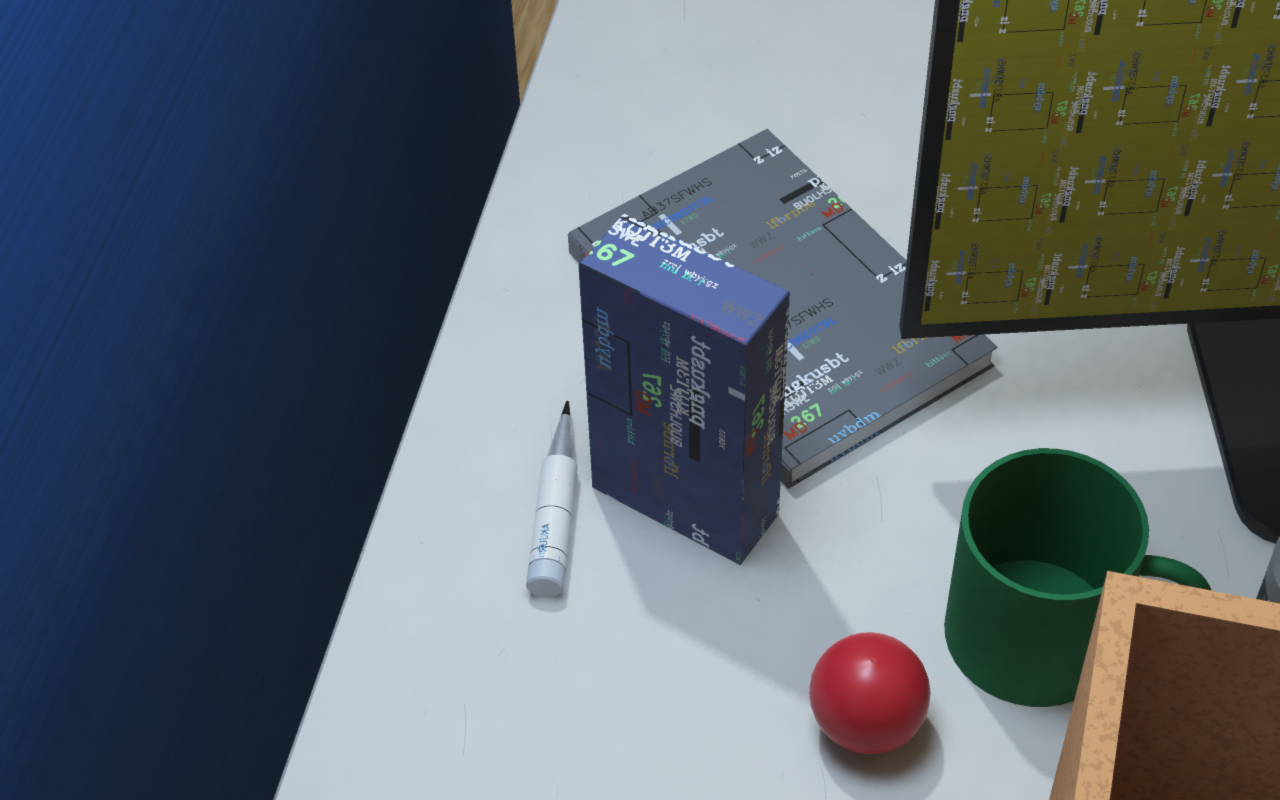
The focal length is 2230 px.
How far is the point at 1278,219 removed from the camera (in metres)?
1.05

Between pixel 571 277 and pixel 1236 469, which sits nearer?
pixel 1236 469

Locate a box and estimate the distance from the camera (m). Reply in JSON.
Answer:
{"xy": [684, 385], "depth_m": 1.043}

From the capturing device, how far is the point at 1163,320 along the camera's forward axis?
110.8 cm

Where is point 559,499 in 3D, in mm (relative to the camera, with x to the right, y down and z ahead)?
(-41, 51, 1134)

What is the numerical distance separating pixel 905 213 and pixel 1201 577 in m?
0.33

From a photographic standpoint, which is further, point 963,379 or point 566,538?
point 963,379

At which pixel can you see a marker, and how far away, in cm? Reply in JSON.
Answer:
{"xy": [553, 513], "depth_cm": 112.8}

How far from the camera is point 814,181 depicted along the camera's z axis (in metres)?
1.27

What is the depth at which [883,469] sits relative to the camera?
116.5 cm

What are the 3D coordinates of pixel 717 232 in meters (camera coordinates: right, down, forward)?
(0.043, -0.094, 1.249)

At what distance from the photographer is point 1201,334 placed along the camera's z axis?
1204 millimetres

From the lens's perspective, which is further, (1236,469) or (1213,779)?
(1236,469)

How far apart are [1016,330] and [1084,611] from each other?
0.537ft

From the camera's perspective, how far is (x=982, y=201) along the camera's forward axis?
103.3 cm

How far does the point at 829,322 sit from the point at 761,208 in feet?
0.30

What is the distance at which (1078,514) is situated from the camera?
108.1 cm

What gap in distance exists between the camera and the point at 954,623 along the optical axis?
1074 millimetres

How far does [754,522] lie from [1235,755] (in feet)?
0.94
